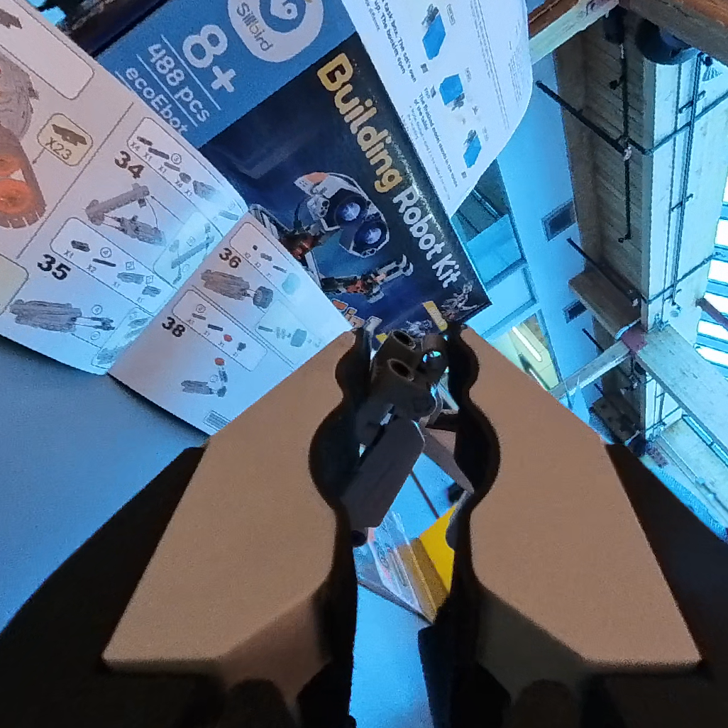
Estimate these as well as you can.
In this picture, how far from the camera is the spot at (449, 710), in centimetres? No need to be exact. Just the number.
22
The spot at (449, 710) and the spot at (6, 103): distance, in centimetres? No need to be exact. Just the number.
30
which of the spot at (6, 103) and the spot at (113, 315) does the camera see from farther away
spot at (113, 315)
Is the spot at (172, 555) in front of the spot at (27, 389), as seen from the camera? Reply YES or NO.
YES.
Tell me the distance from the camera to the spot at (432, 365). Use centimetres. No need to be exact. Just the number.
14
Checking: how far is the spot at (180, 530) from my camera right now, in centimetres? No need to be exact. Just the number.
8
